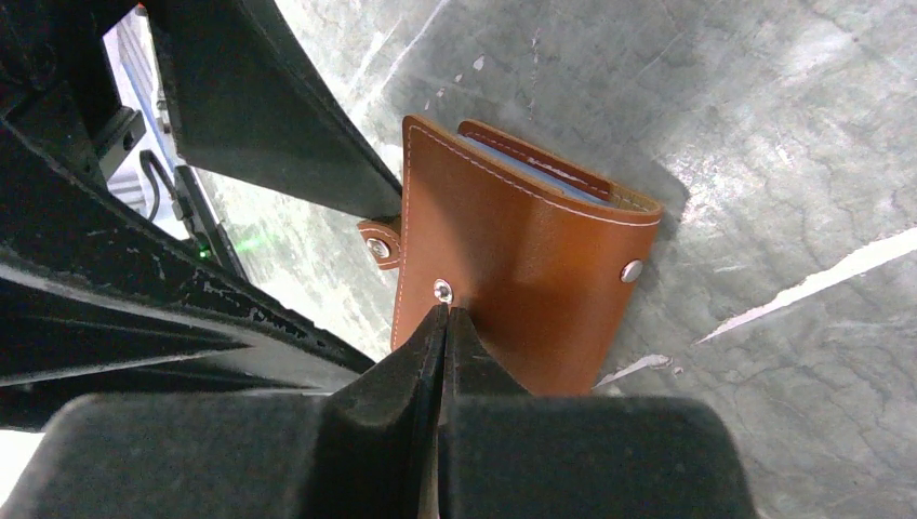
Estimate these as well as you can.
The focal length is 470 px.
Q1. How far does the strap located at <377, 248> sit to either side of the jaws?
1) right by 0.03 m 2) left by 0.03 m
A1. 2) left by 0.03 m

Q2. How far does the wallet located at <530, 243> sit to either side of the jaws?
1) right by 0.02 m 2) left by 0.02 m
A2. 1) right by 0.02 m

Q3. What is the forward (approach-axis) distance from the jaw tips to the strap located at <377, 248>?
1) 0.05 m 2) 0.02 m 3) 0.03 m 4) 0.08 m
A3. 3) 0.03 m

